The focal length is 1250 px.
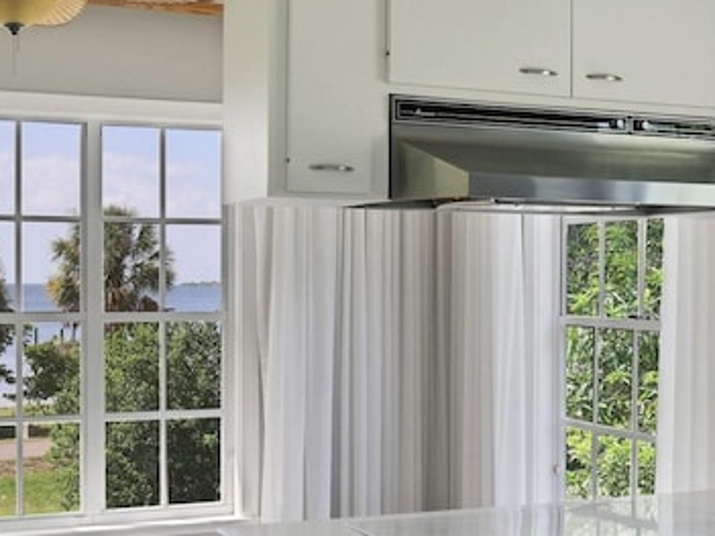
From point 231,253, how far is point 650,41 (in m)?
2.99

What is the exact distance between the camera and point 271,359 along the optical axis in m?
5.55

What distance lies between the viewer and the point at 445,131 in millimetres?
2992

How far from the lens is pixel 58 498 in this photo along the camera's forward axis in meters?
5.74

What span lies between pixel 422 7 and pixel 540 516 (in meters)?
1.29

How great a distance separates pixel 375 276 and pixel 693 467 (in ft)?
6.66

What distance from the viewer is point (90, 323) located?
575 centimetres

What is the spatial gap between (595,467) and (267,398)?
4.91 ft

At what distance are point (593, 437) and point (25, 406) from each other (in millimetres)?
2546

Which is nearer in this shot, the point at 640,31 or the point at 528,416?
the point at 640,31

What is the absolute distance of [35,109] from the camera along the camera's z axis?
221 inches

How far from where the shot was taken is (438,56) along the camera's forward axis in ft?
9.76

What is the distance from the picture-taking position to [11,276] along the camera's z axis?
5.65 m

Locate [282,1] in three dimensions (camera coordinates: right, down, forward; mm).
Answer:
(-169, -600, 2825)

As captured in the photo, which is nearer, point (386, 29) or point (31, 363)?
point (386, 29)

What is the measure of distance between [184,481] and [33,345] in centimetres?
95

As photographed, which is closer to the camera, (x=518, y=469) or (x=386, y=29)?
(x=386, y=29)

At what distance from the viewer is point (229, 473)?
5896 millimetres

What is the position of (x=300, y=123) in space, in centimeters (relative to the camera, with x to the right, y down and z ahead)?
(-13, -33, 284)

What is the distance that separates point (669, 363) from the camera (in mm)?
4150

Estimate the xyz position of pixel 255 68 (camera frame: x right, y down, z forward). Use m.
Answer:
(-0.23, -0.46, 2.87)
